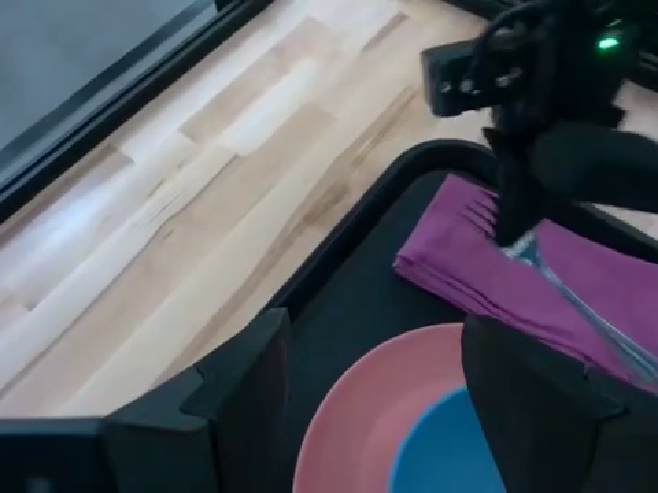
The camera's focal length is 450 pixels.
depth from camera for the surface at 209,111 Answer: 479 millimeters
Calculate the distance from the surface at 499,358 to the surface at 512,358. Answer: 5 millimeters
How far away from the viewer does the surface at 459,192 sit? Answer: 405 millimeters
